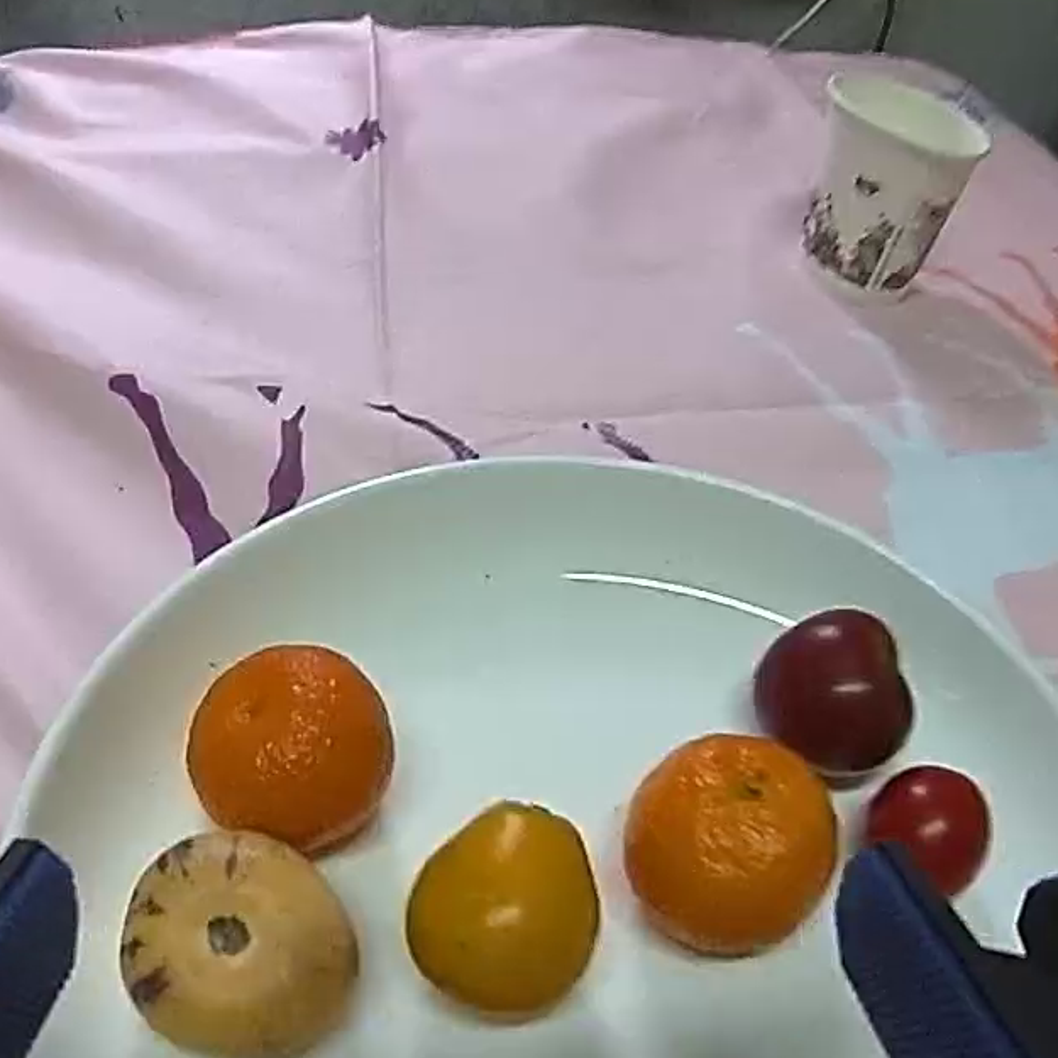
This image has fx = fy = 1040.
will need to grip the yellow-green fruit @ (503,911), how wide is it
3.6 cm.
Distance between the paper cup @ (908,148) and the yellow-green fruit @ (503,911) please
32.2 cm.
